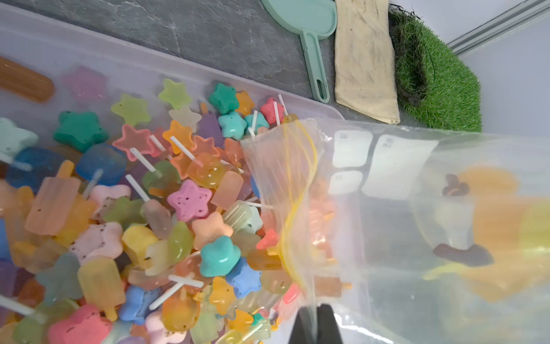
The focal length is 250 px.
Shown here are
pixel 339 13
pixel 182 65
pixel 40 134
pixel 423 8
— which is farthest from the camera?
pixel 423 8

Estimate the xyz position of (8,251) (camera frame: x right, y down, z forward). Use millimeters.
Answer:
(-124, 35, 136)

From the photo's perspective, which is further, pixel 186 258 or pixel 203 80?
pixel 203 80

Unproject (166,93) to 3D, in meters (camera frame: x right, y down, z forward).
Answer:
(-0.078, -0.053, 0.199)

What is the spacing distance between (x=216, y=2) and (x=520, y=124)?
638 mm

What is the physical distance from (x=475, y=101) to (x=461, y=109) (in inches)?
3.83

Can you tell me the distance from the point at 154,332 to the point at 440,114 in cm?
45.8

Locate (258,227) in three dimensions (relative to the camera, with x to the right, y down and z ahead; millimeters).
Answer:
(-11, 39, 191)

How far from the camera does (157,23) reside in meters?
0.212

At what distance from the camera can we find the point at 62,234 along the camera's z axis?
0.473 feet

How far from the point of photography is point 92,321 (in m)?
0.133

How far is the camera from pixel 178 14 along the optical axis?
22.3 centimetres

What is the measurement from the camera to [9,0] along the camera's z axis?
0.169m

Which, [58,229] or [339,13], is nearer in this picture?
[58,229]

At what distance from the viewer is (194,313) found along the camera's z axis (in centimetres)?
15.9

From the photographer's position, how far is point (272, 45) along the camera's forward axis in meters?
0.271

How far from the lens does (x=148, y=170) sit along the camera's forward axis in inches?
6.95

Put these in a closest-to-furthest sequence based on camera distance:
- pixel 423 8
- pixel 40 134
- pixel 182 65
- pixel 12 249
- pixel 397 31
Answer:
pixel 12 249 → pixel 40 134 → pixel 182 65 → pixel 397 31 → pixel 423 8

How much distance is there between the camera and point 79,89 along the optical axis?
0.574 ft

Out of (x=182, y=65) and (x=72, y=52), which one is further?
(x=182, y=65)

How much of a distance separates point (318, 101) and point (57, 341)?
265 mm

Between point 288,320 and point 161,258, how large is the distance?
128 mm

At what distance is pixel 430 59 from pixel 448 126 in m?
0.128
